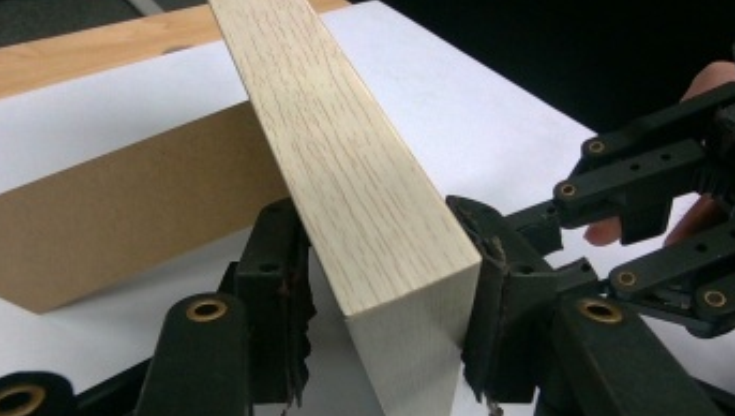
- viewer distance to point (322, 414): 227 mm
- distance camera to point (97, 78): 357 mm
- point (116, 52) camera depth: 417 mm
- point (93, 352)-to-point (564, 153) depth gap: 221 mm
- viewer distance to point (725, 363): 313 mm
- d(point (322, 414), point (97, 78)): 312 mm
